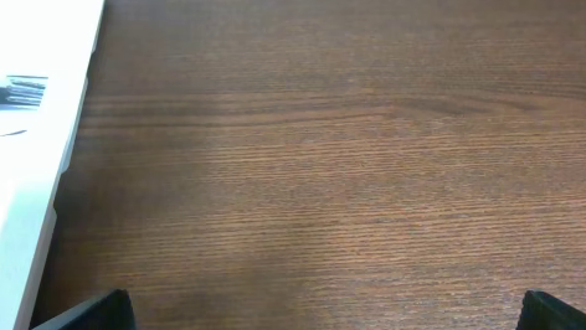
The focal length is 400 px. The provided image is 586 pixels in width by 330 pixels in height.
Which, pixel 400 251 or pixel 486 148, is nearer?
pixel 400 251

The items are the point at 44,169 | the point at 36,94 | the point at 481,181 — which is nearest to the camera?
the point at 44,169

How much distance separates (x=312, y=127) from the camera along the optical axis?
0.835 ft

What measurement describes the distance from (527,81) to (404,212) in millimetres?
145

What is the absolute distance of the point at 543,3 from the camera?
1.059 ft

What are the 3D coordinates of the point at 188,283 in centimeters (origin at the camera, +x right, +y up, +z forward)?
(-5.1, -5.8, 20.2)

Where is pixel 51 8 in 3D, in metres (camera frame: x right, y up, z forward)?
(-0.190, 0.124, 0.328)

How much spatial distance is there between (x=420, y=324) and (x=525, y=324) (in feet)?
0.342

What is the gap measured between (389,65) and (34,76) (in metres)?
0.239

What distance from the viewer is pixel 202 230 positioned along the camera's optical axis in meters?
0.217

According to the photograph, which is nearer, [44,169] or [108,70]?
[44,169]

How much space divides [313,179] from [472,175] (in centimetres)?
9.4

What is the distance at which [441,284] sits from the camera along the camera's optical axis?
7.69 inches

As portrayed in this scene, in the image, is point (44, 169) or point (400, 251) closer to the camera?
point (44, 169)

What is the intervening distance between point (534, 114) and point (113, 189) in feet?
0.871

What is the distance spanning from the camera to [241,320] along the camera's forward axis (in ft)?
0.625

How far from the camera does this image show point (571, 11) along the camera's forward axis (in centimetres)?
31.6

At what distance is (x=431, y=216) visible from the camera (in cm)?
21.7

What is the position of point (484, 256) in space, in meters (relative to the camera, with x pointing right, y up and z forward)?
(0.100, -0.048, 0.203)

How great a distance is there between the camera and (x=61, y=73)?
22.1cm

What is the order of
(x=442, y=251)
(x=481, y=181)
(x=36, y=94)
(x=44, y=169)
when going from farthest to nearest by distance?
(x=36, y=94), (x=481, y=181), (x=442, y=251), (x=44, y=169)

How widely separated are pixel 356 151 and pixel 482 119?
0.088 m

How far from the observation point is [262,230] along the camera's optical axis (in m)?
0.216
